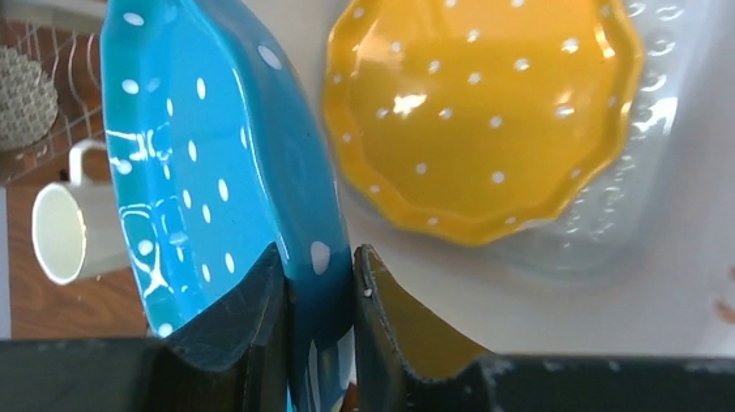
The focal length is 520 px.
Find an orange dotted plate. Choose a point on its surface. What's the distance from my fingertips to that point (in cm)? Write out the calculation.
Where the fingertips would meet: pixel (322, 251), depth ≈ 14.9 cm
Orange dotted plate: pixel (487, 47), depth ≈ 31.3 cm
Ahead = object depth − fingertip depth = 31.3 − 14.9 = 16.4 cm
Right of the fingertips ≈ 9.9 cm
Down from the fingertips ≈ -10.5 cm
Distance = √(ahead² + right² + down²) = √(16.4² + 9.9² + (-10.5)²) = 21.8 cm
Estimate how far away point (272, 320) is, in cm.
8.9
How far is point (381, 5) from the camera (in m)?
0.346
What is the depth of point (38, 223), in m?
0.441
